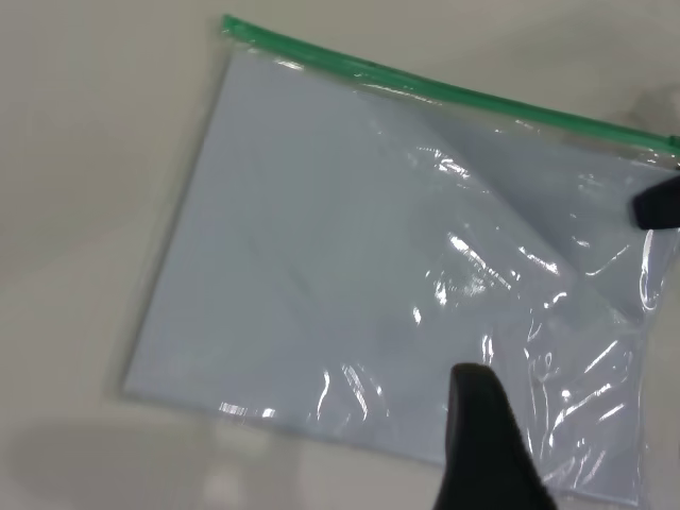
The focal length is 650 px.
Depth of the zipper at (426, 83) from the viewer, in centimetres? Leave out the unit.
42.1
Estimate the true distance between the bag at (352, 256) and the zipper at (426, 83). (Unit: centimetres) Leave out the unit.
12.6
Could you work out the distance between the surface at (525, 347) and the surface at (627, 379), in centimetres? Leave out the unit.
6.6
